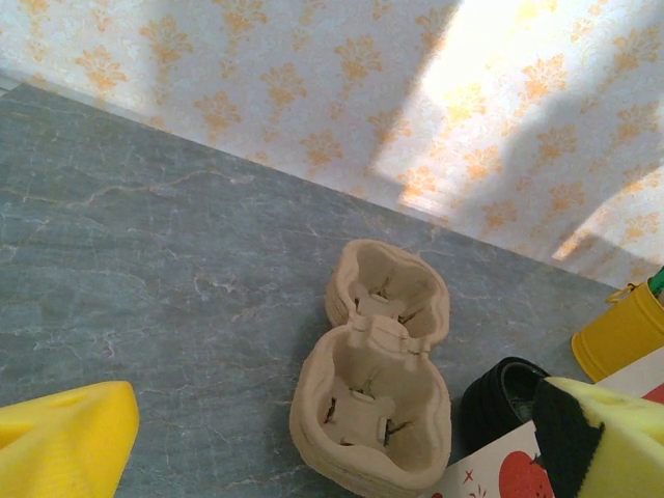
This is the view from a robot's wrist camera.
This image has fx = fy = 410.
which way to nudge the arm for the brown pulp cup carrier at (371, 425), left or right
right
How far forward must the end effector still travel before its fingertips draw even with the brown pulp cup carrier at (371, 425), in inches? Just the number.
5.7
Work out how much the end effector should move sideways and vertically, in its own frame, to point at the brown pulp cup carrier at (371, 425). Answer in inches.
right by 1.2, then down by 6.9
